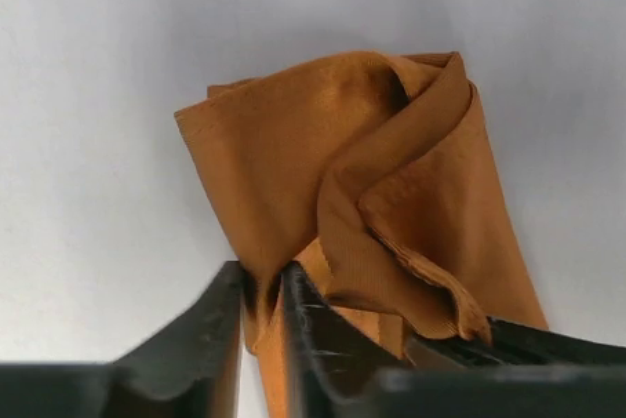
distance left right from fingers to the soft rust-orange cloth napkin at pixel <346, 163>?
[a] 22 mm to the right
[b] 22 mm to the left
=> a
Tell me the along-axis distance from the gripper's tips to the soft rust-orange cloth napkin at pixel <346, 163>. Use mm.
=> 7 mm
